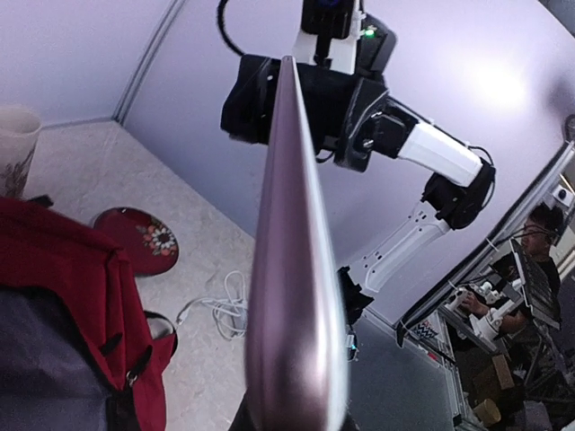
What distance separates the surface at <381, 304> from the camera?
a: 0.539 m b: 0.230 m c: 0.352 m d: 0.826 m
Answer:
d
What distance separates the surface at <478, 240> from the camera?
a: 0.349 m b: 0.087 m c: 0.700 m d: 0.174 m
Answer:
c
What distance separates the surface at <109, 196> from the camera?
a: 0.561 m b: 0.951 m c: 0.331 m
Answer:
a
What distance separates the surface at <198, 363> from the camera?
a: 0.599 m b: 0.287 m c: 0.415 m d: 0.198 m
Answer:
c
What distance separates the surface at <525, 282> from the camera?
a: 0.559 m b: 0.279 m
Answer:
a
